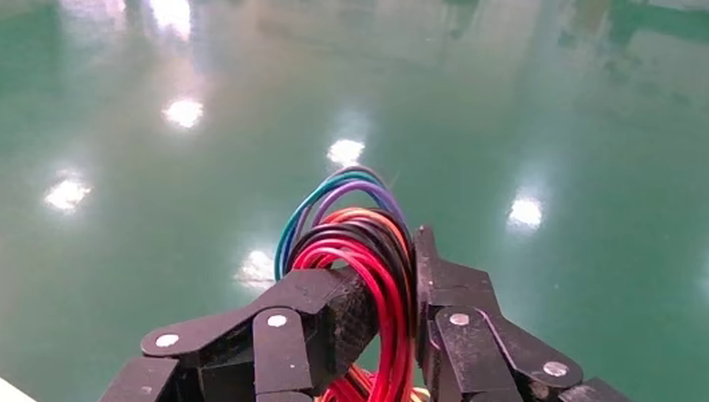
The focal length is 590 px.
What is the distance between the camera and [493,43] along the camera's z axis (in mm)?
3249

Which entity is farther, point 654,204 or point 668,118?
point 668,118

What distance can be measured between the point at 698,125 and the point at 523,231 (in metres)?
1.380

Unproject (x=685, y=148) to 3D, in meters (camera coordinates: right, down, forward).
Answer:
(1.440, -0.229, 2.533)

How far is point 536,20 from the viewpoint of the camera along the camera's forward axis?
3606mm

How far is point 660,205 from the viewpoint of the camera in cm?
215.2

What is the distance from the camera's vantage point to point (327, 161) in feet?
7.137

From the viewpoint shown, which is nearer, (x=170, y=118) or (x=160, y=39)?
(x=170, y=118)

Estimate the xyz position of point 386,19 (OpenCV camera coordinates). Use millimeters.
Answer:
(184, -1029, 3390)

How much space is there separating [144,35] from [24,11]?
0.660m

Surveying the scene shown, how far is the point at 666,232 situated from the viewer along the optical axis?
2023 millimetres

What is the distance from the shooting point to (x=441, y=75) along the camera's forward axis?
2860mm

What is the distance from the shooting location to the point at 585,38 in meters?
3.467

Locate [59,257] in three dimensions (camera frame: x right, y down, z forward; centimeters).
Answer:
(-83.8, 16.3, 165.5)

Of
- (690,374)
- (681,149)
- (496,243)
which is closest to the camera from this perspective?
(690,374)

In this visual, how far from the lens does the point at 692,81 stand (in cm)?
311.7

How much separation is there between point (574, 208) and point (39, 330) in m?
1.730

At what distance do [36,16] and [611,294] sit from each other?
2898 mm

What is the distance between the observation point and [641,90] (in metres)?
2.973

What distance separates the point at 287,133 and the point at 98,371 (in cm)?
119.6

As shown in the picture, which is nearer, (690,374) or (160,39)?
(690,374)

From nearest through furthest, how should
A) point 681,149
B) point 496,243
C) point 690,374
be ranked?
point 690,374 < point 496,243 < point 681,149

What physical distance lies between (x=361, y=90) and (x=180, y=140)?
33.94 inches
